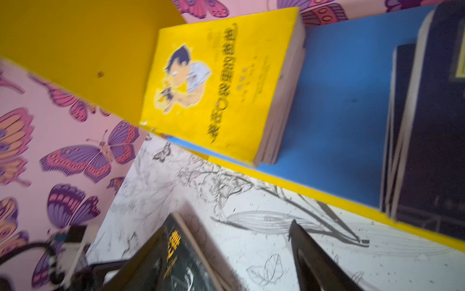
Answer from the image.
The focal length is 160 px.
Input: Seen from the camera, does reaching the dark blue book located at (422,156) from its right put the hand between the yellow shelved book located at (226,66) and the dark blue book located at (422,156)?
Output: No
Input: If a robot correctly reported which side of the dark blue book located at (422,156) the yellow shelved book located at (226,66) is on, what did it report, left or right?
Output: Left
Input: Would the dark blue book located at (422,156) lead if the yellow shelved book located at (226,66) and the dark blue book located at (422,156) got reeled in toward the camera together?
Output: Yes
